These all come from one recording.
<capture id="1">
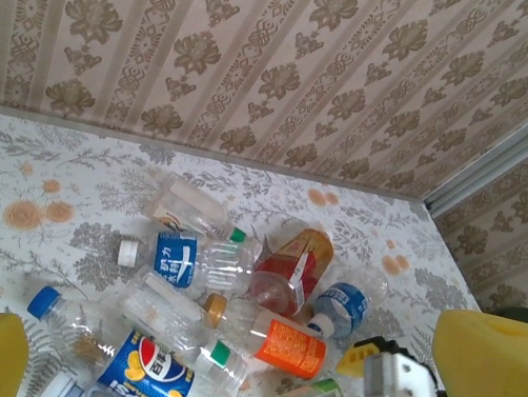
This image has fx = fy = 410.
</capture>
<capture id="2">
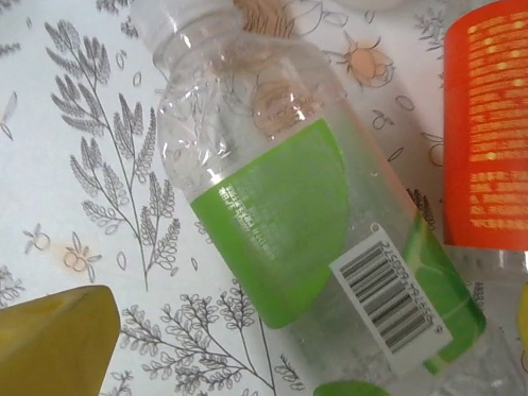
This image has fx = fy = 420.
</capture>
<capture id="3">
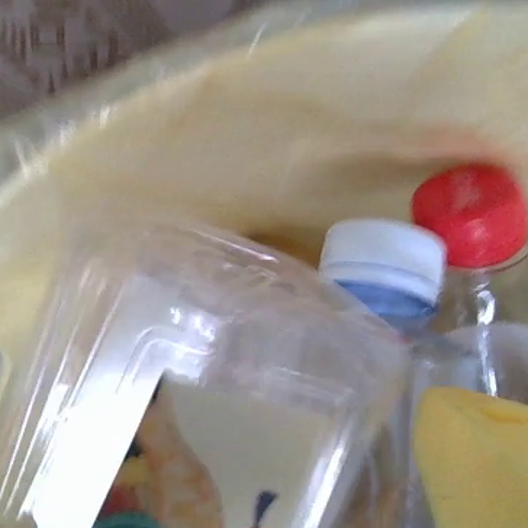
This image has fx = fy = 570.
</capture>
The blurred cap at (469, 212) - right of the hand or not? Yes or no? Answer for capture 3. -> yes
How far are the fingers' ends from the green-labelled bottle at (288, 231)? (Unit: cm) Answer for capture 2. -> 2.0cm
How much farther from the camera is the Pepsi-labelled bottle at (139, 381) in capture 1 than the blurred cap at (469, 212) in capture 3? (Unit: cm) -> 22.3cm
